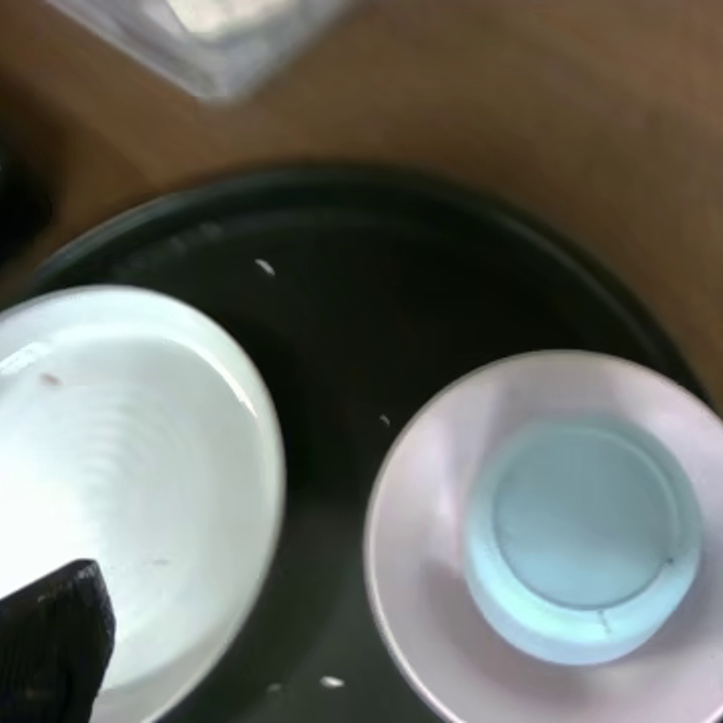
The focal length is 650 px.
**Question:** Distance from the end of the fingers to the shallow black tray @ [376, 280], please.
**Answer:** about 8.4 in

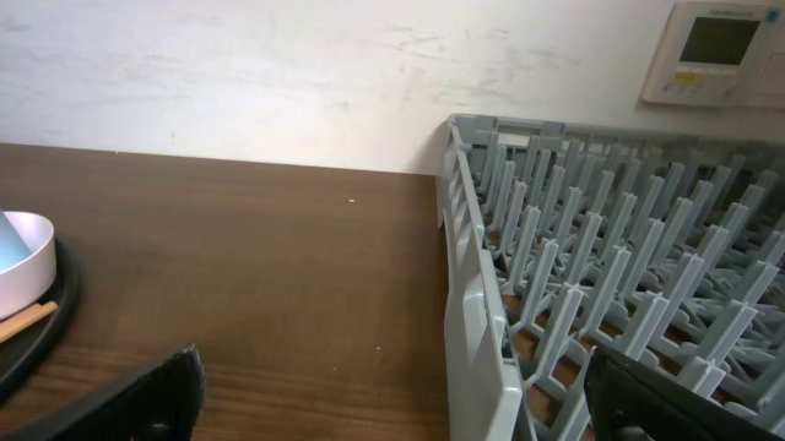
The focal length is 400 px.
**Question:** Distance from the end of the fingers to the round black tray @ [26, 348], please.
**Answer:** about 13.2 in

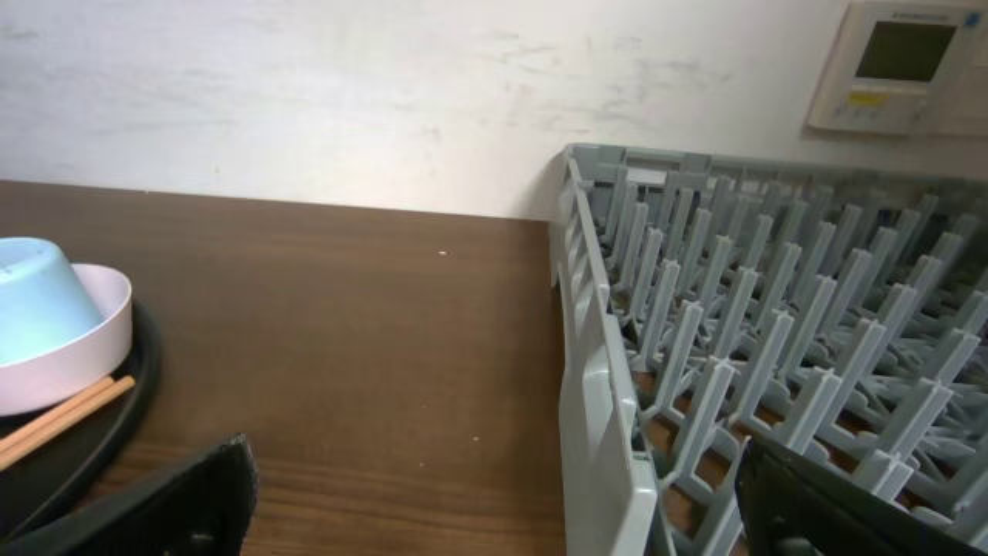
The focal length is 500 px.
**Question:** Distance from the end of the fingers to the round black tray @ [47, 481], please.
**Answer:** about 12.2 in

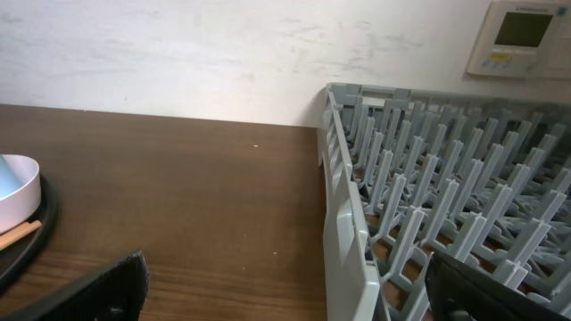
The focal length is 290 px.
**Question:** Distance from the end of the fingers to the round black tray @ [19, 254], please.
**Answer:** about 13.2 in

